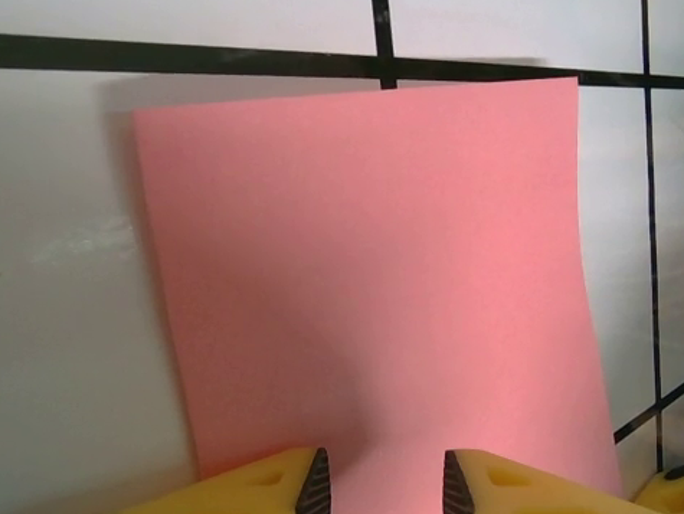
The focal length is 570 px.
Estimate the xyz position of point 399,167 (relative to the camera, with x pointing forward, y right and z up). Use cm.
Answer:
(10.5, 1.1, 1.6)

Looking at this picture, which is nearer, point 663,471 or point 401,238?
point 401,238

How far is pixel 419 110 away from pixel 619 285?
0.286ft

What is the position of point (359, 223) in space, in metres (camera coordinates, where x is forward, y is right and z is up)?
(0.101, 0.003, 0.006)

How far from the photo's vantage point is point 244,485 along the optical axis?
0.077m

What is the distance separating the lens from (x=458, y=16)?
113mm

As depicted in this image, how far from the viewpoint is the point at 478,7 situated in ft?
0.383

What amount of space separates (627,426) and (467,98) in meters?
0.112

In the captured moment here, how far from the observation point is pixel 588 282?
14.5cm

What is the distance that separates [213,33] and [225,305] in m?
0.040

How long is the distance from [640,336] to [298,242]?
12.2cm

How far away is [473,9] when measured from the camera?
11.6cm

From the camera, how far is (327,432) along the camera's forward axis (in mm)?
99

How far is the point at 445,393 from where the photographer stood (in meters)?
0.115

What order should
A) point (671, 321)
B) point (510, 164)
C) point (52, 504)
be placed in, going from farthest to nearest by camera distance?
point (671, 321)
point (510, 164)
point (52, 504)

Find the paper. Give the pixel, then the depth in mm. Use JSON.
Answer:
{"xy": [382, 278], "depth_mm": 104}

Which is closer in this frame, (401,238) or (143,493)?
(143,493)

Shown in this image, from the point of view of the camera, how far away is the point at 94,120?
2.96 inches
